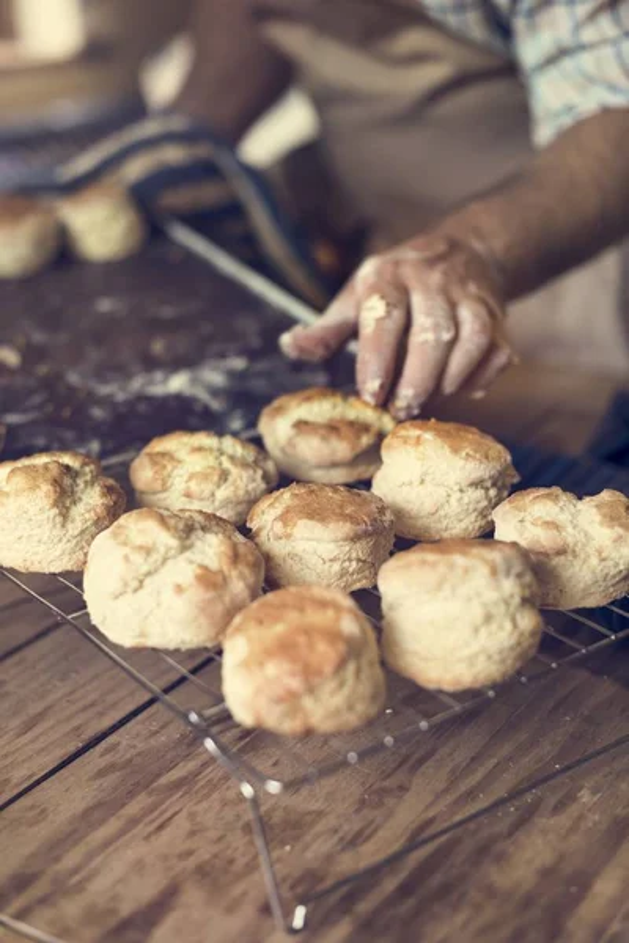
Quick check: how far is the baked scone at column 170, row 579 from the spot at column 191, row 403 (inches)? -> Roughly 9.4 inches.
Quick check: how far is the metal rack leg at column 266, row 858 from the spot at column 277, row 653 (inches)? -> Roughly 2.6 inches.
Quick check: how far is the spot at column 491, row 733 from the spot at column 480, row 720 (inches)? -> Roughly 0.3 inches.
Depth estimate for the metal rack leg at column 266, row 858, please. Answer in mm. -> Roughly 503 millimetres.
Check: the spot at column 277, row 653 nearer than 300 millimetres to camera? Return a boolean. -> False
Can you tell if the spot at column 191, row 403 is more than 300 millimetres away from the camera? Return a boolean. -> True
